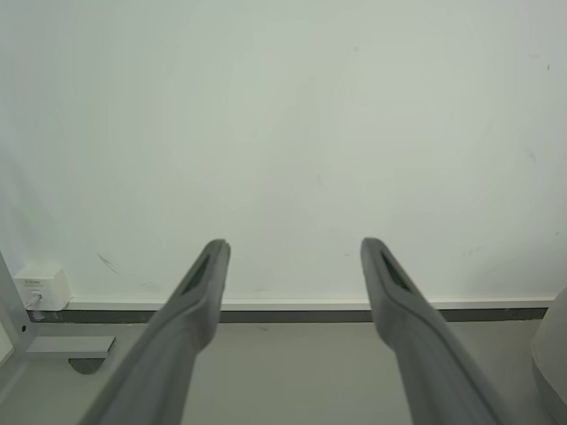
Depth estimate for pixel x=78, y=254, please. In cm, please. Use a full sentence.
From the lens, pixel x=78, y=254 is about 71.2 centimetres away.

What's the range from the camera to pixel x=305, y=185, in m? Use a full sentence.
In camera coordinates, pixel x=305, y=185 has a depth of 0.656 metres.

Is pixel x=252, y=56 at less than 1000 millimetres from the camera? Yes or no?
Yes

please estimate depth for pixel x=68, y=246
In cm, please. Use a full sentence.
Seen from the camera, pixel x=68, y=246 lies at a depth of 70.3 centimetres.

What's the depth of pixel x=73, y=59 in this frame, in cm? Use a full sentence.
In this image, the depth of pixel x=73, y=59 is roughly 55.4 centimetres.

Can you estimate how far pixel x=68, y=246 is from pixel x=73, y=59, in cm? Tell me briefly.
Straight-line distance, pixel x=73, y=59 to pixel x=68, y=246: 38.5 centimetres.

